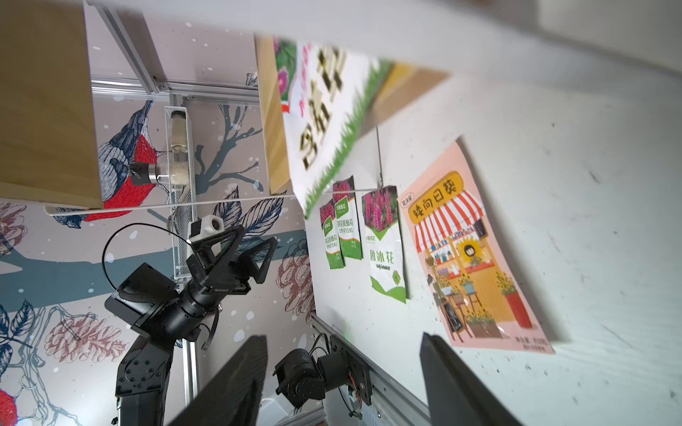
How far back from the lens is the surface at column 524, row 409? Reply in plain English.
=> The surface at column 524, row 409 sits about 197 millimetres away.
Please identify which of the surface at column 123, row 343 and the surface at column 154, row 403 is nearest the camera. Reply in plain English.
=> Pretty sure it's the surface at column 154, row 403.
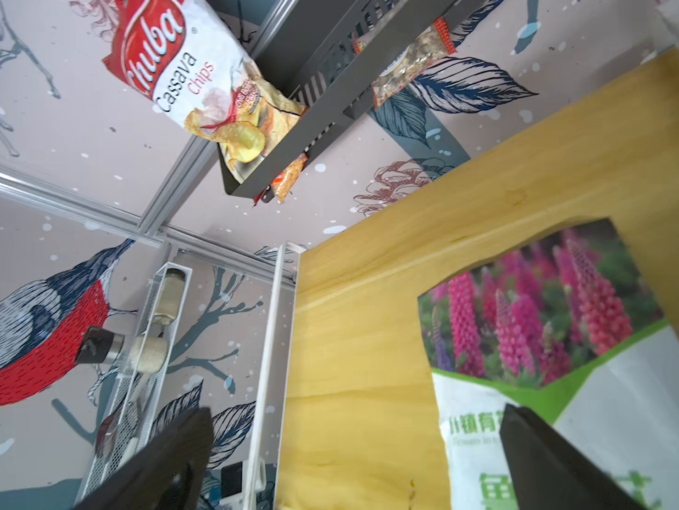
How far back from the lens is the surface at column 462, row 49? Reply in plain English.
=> The surface at column 462, row 49 sits about 450 millimetres away.
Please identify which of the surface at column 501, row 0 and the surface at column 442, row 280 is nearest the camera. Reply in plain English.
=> Pretty sure it's the surface at column 442, row 280.
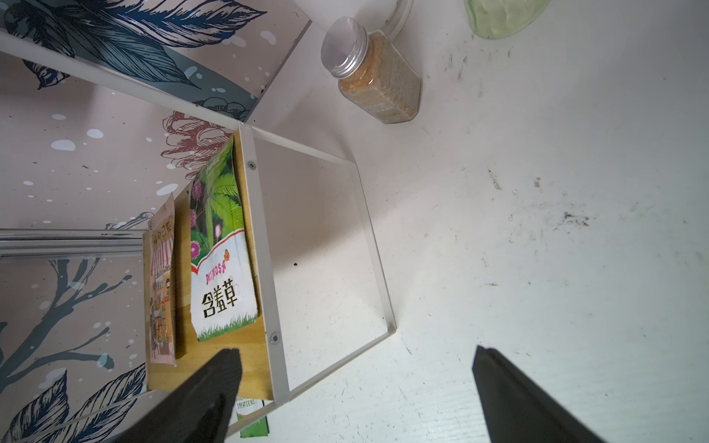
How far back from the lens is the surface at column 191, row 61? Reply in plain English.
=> The surface at column 191, row 61 sits about 452 millimetres away.
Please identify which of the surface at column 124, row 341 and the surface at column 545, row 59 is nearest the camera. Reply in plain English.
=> Pretty sure it's the surface at column 545, row 59.
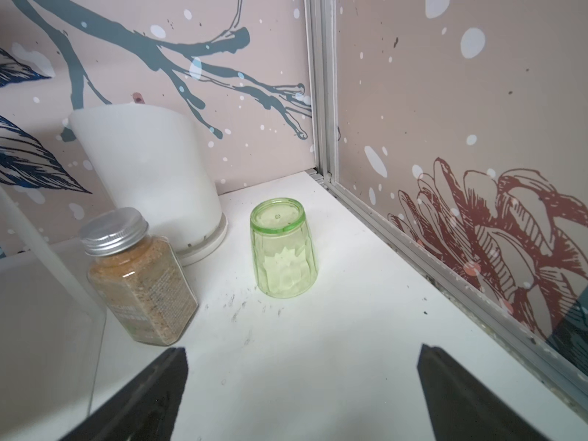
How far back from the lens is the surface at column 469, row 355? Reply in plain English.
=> The surface at column 469, row 355 sits about 197 millimetres away.
